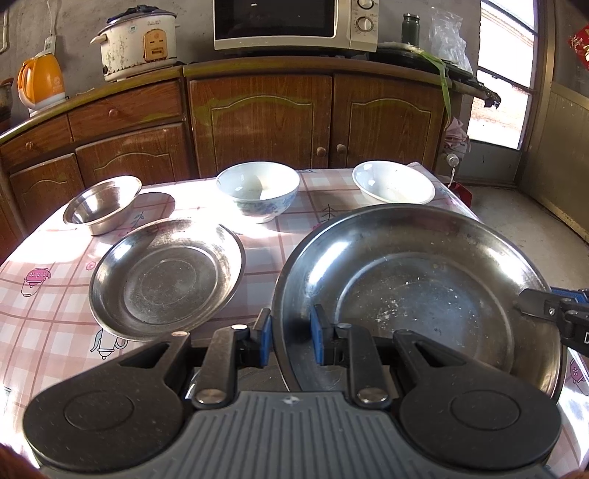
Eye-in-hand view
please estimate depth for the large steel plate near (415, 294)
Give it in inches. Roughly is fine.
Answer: 7 inches
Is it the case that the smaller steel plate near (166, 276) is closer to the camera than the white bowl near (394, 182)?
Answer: Yes
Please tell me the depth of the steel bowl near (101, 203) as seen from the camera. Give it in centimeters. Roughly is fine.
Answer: 45 centimeters
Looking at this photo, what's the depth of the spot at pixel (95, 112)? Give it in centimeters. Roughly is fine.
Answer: 55 centimeters
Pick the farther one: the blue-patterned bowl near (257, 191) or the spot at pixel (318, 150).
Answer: The spot at pixel (318, 150)
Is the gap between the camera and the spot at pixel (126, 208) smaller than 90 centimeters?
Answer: Yes
